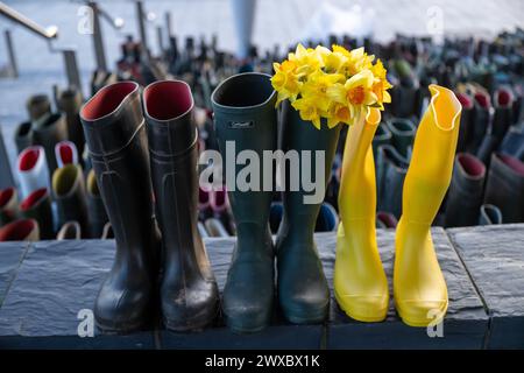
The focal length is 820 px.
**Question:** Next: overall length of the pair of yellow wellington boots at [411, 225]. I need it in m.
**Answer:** 0.40 meters

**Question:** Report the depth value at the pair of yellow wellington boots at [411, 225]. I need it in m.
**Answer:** 1.38 meters

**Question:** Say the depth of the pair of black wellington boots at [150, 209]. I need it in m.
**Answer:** 1.39 meters

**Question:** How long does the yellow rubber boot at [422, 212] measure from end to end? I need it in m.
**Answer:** 0.39 meters

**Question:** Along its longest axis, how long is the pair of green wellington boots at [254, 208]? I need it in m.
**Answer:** 0.41 meters

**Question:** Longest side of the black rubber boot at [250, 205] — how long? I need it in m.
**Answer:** 0.42 meters

